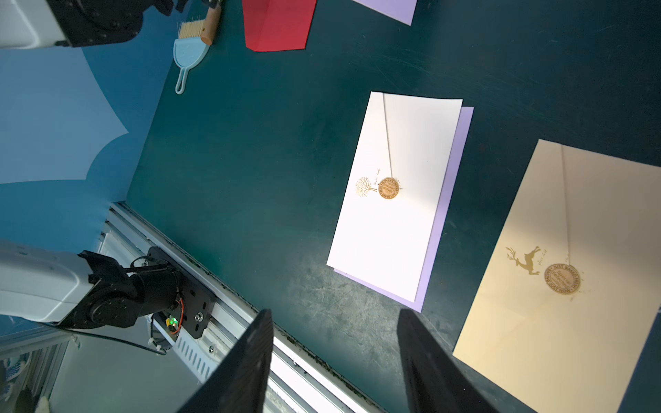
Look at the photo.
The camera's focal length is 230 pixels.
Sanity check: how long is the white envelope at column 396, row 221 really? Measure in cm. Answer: Roughly 22.4 centimetres at its longest.
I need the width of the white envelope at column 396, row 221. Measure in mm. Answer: 112 millimetres or so.
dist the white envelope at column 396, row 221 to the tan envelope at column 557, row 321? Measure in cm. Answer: That's roughly 16.3 centimetres.
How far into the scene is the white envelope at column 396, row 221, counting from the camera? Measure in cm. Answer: The white envelope at column 396, row 221 sits about 28.0 centimetres away.
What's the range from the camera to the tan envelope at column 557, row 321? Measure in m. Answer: Somewhere near 0.210 metres.
